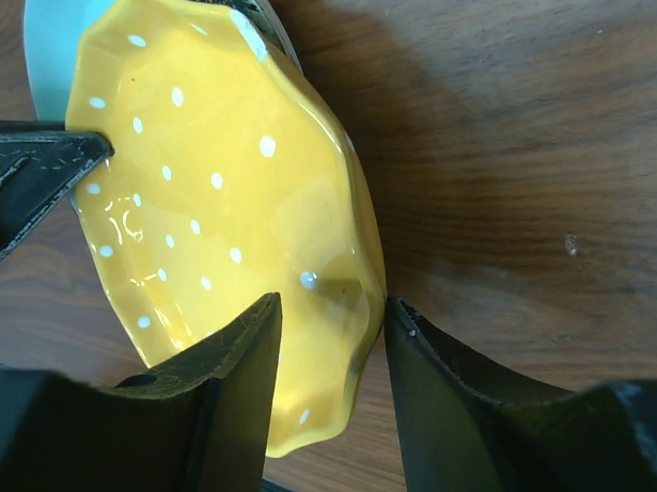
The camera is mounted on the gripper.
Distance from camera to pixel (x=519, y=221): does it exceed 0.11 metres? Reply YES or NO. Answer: YES
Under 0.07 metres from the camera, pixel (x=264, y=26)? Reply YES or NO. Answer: NO
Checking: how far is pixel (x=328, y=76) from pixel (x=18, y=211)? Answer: 0.168 metres
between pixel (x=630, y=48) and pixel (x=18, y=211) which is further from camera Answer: Pixel (x=18, y=211)
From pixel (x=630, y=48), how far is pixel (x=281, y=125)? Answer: 0.109 metres
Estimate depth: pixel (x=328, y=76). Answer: 0.167 metres
